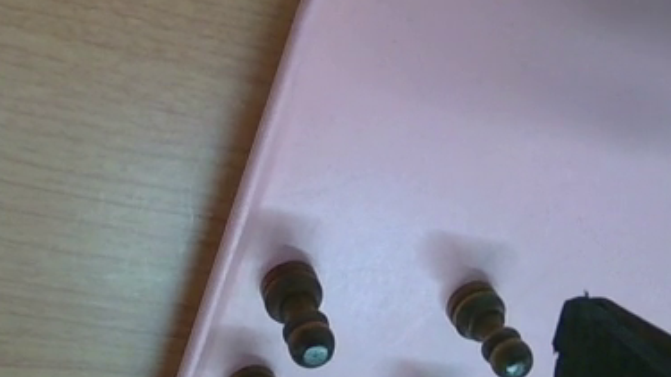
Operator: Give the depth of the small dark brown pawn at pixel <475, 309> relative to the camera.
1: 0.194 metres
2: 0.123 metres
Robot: 1: 0.194 metres
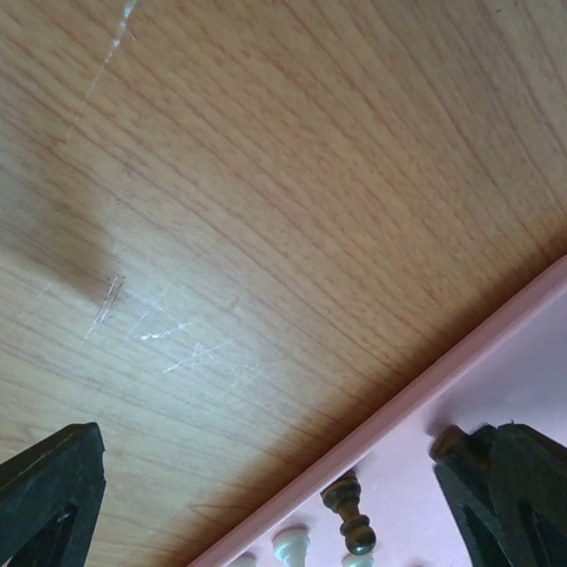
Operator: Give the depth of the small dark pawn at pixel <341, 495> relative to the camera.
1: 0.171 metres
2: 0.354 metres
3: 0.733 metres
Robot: 1: 0.171 metres
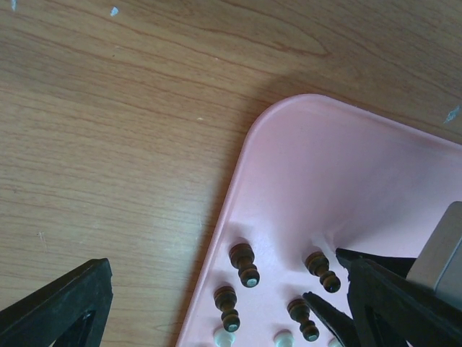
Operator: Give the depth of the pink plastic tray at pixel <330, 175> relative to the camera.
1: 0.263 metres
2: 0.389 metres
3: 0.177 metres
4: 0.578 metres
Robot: 3: 0.177 metres
